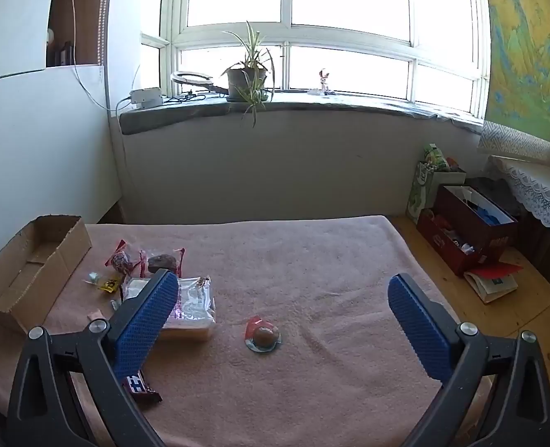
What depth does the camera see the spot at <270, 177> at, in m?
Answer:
approx. 0.877 meters
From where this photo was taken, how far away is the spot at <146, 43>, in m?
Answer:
approx. 0.943 meters
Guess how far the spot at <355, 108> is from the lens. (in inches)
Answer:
approx. 30.5 inches
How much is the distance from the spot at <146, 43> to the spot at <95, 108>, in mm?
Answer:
approx. 617 millimeters
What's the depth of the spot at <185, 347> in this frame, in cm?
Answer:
approx. 25.9 centimeters
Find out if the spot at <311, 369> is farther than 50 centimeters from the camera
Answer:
nope
